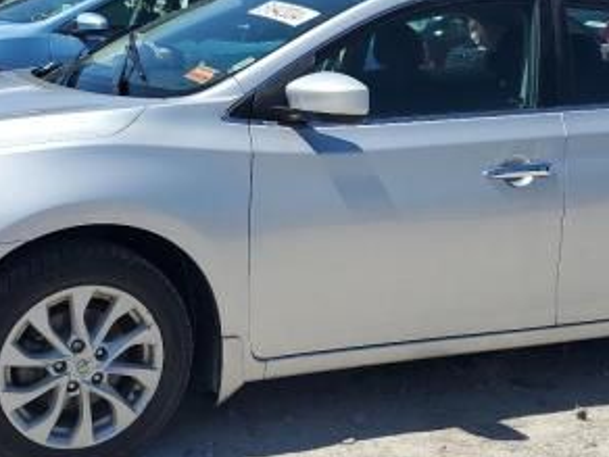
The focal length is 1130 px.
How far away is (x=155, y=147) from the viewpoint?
3.63 m

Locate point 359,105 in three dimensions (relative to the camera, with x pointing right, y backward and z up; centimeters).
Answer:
(18, -369, 41)

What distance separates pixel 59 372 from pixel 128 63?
1.31 metres

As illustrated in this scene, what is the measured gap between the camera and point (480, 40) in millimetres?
4306

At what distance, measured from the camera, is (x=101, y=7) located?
9315 millimetres

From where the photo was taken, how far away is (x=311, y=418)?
4.29m

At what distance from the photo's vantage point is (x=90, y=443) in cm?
365

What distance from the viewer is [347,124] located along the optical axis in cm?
395

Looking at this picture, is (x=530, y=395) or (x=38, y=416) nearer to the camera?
(x=38, y=416)

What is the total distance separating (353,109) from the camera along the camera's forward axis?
3.69m

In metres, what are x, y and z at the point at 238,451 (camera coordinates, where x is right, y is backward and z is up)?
(-0.23, -3.94, -0.77)

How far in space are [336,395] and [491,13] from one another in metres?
1.62

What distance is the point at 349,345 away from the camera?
401 cm

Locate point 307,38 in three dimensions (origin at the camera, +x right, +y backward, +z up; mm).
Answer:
(11, -3970, 674)

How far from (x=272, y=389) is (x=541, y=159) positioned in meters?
1.39

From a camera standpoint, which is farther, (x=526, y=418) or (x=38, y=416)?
(x=526, y=418)

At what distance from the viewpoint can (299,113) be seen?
12.5 feet

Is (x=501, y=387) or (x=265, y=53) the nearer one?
(x=265, y=53)

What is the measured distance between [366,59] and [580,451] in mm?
1624

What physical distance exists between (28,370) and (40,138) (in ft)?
2.37

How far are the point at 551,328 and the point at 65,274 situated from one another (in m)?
1.95
